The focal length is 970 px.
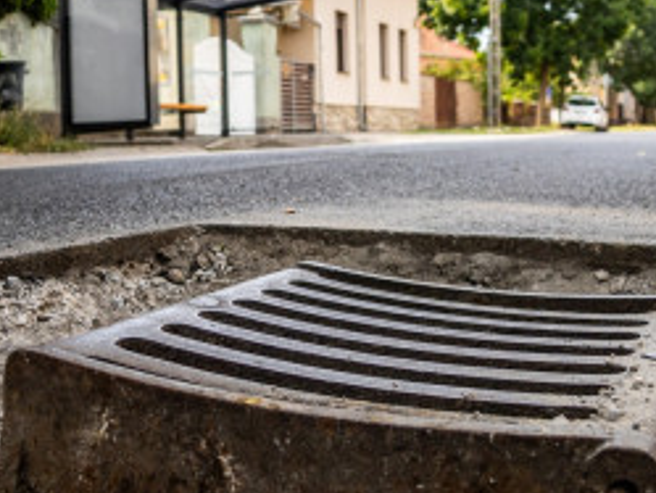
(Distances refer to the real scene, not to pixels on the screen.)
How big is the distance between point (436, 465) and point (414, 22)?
3254 centimetres

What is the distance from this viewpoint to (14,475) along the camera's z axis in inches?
58.5

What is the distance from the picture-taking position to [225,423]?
1.36 meters

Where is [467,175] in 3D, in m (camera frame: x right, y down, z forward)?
(0.95, -0.48, 6.55)

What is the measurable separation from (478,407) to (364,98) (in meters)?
27.3

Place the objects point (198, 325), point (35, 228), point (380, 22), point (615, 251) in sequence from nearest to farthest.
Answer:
point (198, 325) → point (615, 251) → point (35, 228) → point (380, 22)

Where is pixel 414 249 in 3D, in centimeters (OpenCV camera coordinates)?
(27, 1, 298)

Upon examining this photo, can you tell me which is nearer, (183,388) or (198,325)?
(183,388)

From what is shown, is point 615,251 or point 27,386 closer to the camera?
point 27,386

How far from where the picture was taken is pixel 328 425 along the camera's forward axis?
4.27ft

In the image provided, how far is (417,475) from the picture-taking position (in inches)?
49.9

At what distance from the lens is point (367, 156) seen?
9.26 m

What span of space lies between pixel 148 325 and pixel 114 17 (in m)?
11.1

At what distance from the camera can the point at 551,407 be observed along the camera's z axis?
1.43 metres

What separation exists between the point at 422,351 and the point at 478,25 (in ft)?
116

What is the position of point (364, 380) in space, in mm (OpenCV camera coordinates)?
(59, 211, 1539)

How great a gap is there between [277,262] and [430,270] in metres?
0.47

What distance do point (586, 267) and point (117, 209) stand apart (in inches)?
80.6

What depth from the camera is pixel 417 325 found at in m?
1.94

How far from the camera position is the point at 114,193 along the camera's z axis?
191 inches

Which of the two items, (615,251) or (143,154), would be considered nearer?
(615,251)

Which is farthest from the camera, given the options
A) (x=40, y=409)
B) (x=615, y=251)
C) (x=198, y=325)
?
(x=615, y=251)

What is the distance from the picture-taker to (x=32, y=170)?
6.92 m
